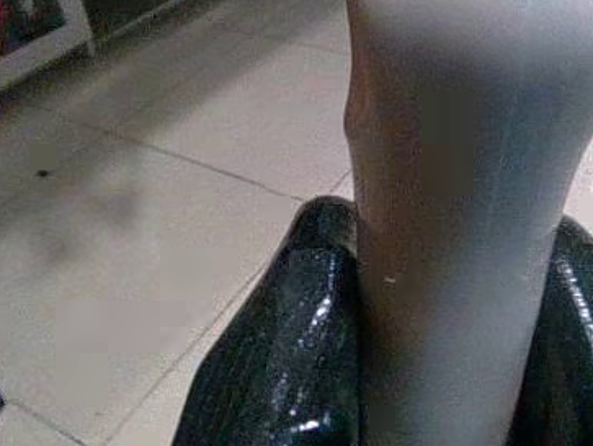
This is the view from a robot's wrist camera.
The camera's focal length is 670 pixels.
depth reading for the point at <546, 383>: 0.065 metres
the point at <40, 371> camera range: 0.941 metres
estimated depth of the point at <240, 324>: 0.067 metres
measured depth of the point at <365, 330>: 0.071 metres
